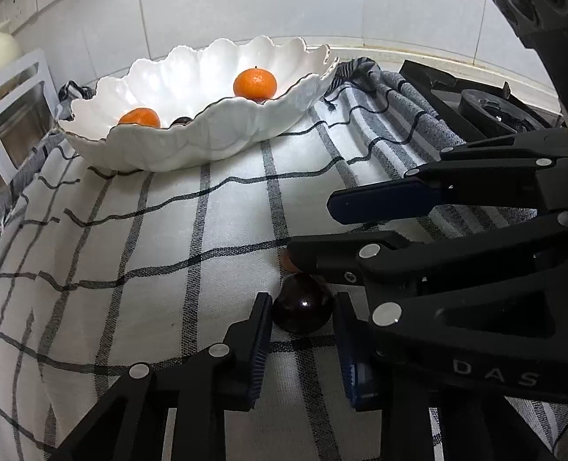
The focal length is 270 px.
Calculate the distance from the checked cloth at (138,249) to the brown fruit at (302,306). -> That's roughly 11.8cm.
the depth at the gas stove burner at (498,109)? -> That's 20.0cm.
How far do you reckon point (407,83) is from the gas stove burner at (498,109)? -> Somewhere around 11.0cm.
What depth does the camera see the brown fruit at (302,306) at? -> Roughly 11.3cm.
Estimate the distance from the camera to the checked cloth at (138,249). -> 16.2cm.
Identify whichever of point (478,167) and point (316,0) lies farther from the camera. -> Point (316,0), it's more distant.
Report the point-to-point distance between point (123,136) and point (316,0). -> Estimated: 35.9cm.
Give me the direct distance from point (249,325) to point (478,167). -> Roughly 11.2cm in a straight line.
